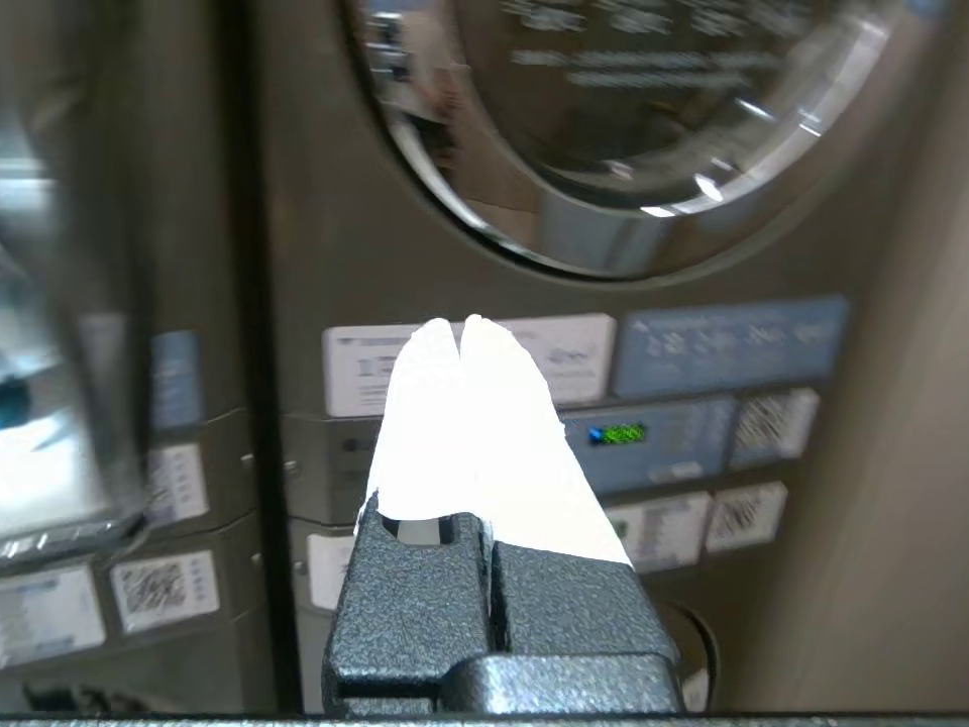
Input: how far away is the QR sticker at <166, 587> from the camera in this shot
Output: 71.7 cm.
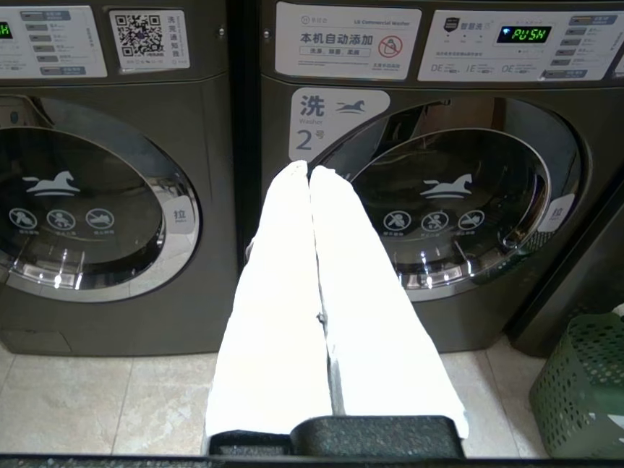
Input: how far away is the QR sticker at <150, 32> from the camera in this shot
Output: 65.9 cm.
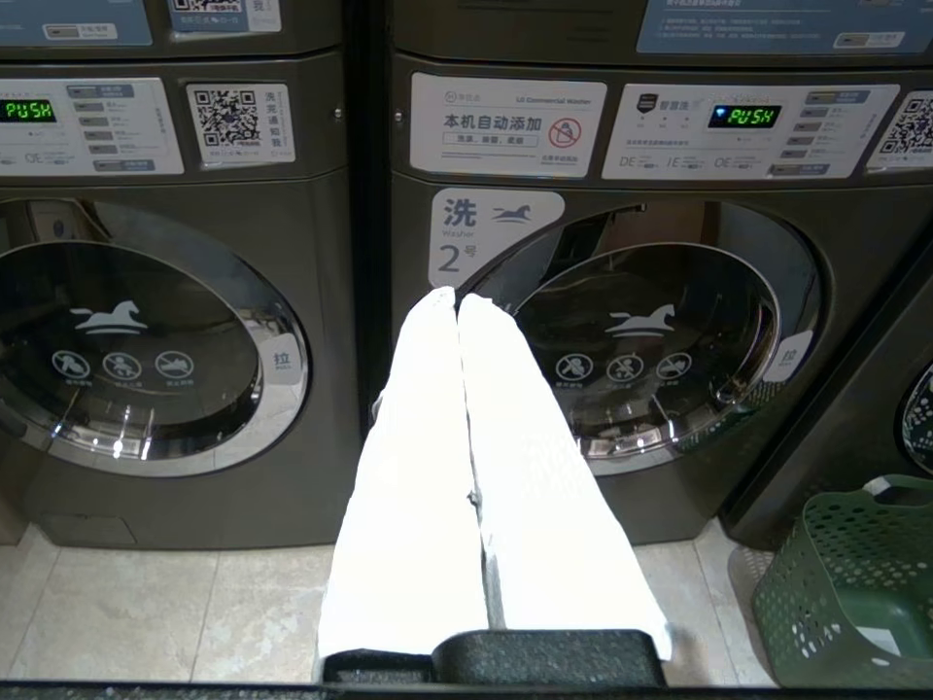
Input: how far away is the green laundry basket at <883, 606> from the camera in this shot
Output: 125.6 cm.
